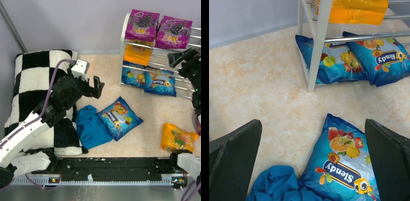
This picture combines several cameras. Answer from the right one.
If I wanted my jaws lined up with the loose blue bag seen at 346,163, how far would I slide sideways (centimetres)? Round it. 7 centimetres to the right
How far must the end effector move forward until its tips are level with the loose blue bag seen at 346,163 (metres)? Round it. 0.07 metres
